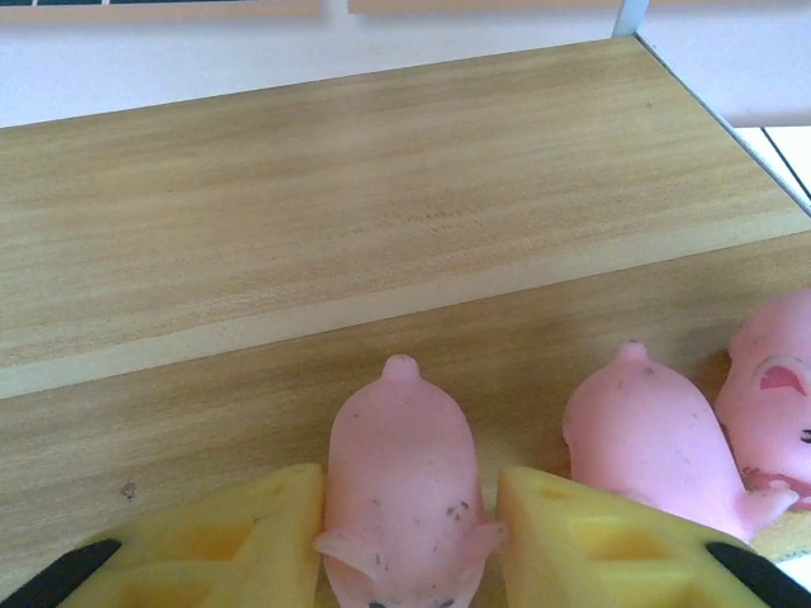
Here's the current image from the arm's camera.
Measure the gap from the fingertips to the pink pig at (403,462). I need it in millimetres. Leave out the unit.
14
